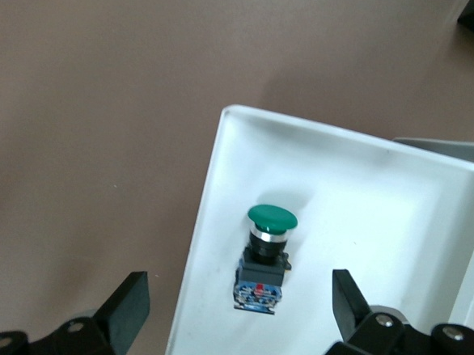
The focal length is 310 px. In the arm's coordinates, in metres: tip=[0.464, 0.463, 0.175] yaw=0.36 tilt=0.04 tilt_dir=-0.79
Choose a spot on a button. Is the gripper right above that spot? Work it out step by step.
Button: pixel (265, 258)
Spot straight below the gripper: (244, 219)
Gap right in the picture ~ 0.016 m
Gap up in the picture ~ -0.023 m
Picture right, in the arm's axes = (cos(yaw), sin(yaw)) = (cos(0.36), sin(0.36)) = (0.936, 0.352)
Picture up, in the arm's axes = (-sin(yaw), cos(yaw)) = (-0.352, 0.936)
Move = gap right * picture right + gap up * picture up = 0.016 * (0.936, 0.352) + (-0.023) * (-0.352, 0.936) = (0.023, -0.016) m
Goal = tip + move = (0.464, 0.463) + (0.023, -0.016) = (0.487, 0.447) m
Length of the move = sqrt(0.023**2 + (-0.016)**2) = 0.028 m
Lined up (within 0.02 m)? 0.028 >= 0.02, so no
